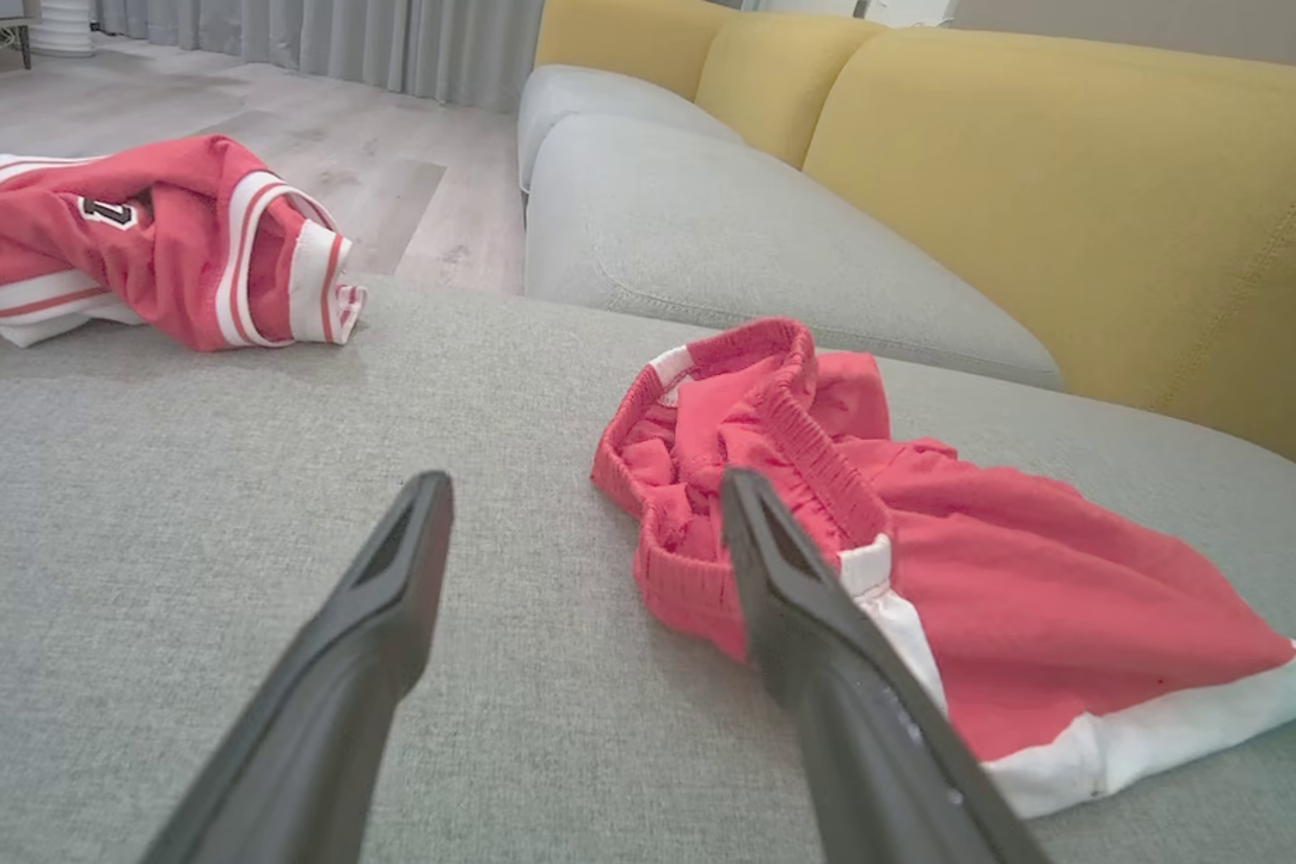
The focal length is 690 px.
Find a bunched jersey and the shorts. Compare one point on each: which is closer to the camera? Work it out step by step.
Bunched jersey: pixel (104, 246), depth: about 27.1 cm
Shorts: pixel (947, 576), depth: about 23.2 cm
Comparison: 23.2 < 27.1
Closer: shorts
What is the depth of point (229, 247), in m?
0.301
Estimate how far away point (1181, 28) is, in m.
1.039
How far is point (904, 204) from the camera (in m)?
1.166
